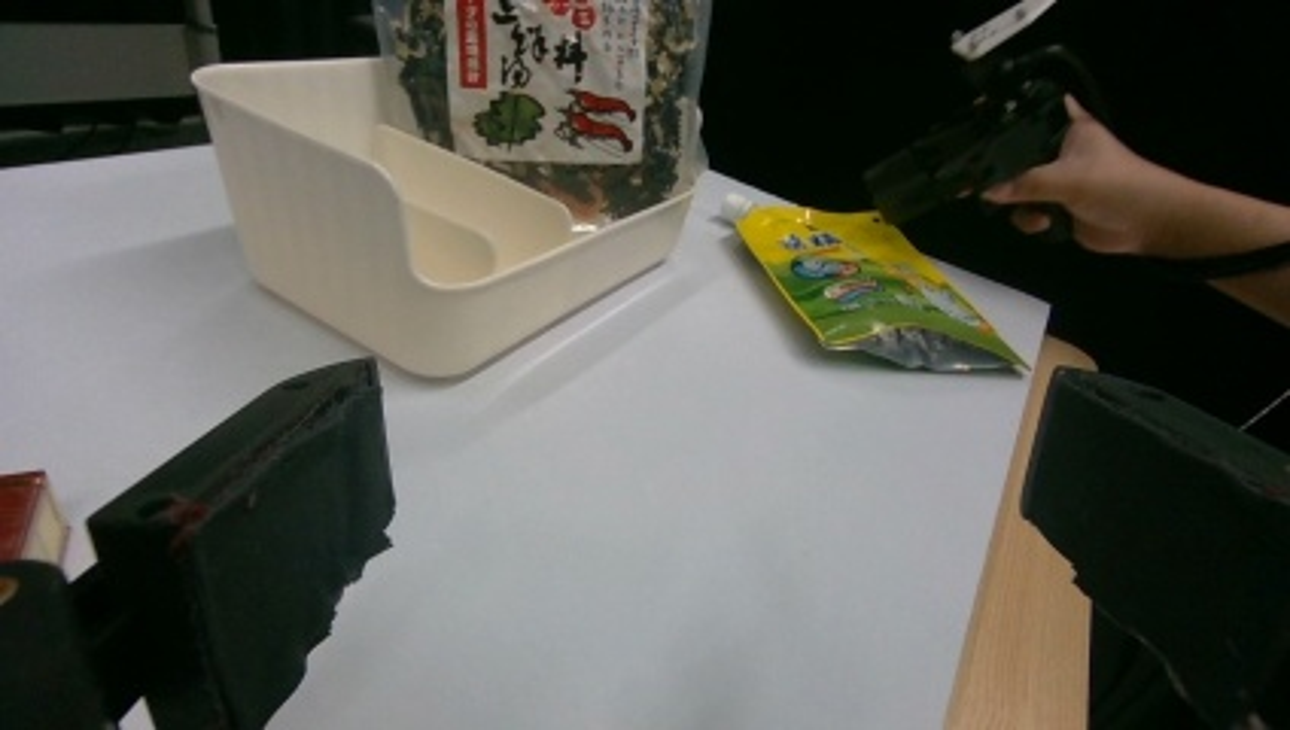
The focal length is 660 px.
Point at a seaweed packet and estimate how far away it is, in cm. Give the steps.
Pixel: (549, 83)
Edges: (412, 115), (698, 115)
Apparent size = 698 − 412 = 286 px
True size ≈ 15.1 cm
Depth = focal length × true size / apparent size = 660 × 15.1 / 286 = 34.8 cm
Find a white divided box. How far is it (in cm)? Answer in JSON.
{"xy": [390, 275], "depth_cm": 24.2}
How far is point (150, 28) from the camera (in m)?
1.457
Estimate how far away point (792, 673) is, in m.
0.199
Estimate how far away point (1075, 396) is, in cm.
8.0
